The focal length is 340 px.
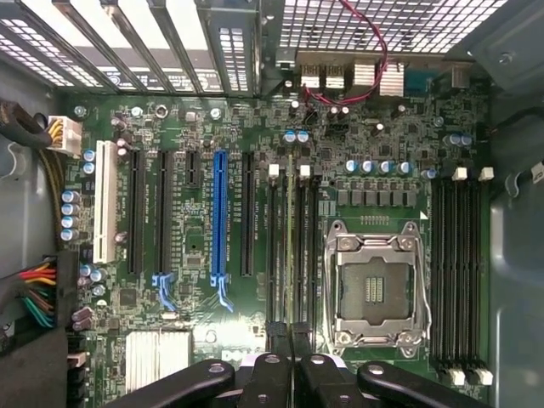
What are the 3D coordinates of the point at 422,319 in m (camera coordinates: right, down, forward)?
(0.114, 0.084, 0.251)

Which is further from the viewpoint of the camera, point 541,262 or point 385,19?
point 541,262

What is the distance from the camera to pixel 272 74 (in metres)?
0.245

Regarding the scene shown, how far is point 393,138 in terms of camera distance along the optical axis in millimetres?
257

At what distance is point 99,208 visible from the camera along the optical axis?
23.4 cm

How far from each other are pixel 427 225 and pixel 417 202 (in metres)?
0.019

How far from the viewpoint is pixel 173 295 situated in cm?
24.8

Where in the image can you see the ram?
(289, 247)

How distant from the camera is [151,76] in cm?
22.0

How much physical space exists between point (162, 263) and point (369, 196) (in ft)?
0.521

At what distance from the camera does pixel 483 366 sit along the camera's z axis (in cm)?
24.2

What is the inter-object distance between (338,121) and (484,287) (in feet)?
0.558

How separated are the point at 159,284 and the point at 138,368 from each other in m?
0.063

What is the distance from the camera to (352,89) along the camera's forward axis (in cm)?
23.7

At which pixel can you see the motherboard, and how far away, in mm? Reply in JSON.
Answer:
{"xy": [194, 217], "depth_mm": 250}

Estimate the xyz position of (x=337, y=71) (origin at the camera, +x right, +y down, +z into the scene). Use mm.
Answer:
(47, -98, 240)

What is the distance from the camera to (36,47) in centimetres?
18.0

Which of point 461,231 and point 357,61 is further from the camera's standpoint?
point 461,231

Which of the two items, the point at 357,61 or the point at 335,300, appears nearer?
the point at 357,61
